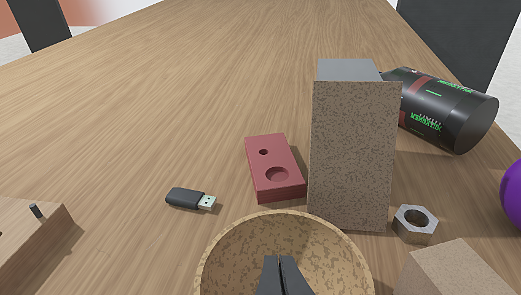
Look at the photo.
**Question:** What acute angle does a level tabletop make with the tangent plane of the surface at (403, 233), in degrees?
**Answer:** Roughly 90°.

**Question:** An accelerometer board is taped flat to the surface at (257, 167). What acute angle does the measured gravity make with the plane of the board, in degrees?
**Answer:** Roughly 90°.

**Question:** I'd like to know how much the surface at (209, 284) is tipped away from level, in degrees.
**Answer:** Roughly 71°.

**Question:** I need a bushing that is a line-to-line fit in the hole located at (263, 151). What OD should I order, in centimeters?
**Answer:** Roughly 0.9 centimeters.

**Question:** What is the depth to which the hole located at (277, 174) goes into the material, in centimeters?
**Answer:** Roughly 0.5 centimeters.

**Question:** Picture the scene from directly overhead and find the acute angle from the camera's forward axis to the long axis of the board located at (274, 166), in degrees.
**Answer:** Roughly 8°.

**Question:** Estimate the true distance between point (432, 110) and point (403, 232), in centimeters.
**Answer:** Roughly 13.3 centimeters.

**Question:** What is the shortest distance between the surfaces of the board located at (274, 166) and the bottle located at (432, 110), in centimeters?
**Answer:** Roughly 11.5 centimeters.

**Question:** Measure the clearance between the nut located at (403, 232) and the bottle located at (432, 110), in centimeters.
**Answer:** Roughly 8.6 centimeters.

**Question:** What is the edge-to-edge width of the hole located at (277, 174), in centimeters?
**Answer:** Roughly 2.1 centimeters.

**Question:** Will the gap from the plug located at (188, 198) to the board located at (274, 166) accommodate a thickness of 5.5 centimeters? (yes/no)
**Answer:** No.

